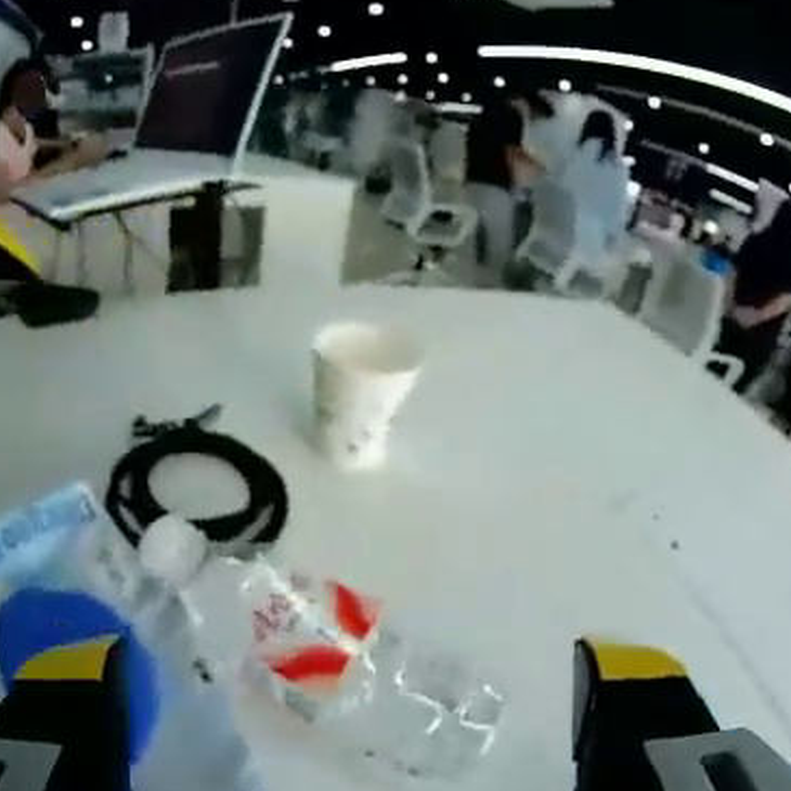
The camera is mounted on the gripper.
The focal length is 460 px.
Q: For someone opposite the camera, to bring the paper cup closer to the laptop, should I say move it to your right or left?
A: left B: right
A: B: right
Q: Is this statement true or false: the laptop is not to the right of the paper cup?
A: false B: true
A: B: true
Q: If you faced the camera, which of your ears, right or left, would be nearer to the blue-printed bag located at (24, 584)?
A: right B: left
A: A: right
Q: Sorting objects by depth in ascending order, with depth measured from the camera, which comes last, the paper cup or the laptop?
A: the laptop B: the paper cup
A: A: the laptop
